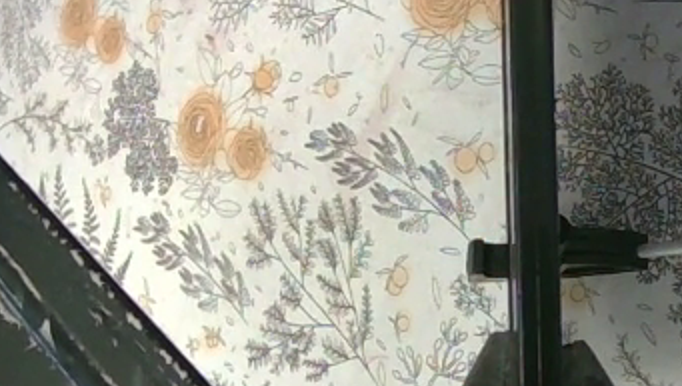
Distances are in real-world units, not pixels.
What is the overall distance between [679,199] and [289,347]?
209 mm

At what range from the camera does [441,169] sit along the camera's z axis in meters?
0.368

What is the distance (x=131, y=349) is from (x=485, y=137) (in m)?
0.260

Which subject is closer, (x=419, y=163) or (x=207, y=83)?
(x=419, y=163)

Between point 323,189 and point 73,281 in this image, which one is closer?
point 323,189

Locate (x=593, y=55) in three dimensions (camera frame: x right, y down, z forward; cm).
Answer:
(9.5, -5.3, 32.0)

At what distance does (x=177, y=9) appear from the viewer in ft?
1.675

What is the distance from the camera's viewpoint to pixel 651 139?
0.983 feet

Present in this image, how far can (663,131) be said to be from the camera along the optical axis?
29.6cm

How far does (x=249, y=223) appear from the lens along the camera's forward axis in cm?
45.4

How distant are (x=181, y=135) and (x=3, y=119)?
0.192 m

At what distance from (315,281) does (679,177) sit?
18.7cm

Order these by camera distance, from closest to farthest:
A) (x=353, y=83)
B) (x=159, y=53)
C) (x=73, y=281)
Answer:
(x=353, y=83)
(x=159, y=53)
(x=73, y=281)

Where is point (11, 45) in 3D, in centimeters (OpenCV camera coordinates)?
(-20.8, -9.5, 63.9)

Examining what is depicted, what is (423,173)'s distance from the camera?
1.232 feet

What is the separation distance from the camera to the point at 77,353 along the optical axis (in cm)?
55.2

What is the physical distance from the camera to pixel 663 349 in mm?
289

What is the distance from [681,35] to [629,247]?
0.078 metres

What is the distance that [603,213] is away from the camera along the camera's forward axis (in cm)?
31.0

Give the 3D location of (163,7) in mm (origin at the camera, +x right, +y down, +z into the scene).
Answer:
(-93, -101, 521)

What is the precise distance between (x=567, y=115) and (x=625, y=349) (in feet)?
0.302

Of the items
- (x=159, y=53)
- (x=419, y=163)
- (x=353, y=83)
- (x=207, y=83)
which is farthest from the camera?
(x=159, y=53)
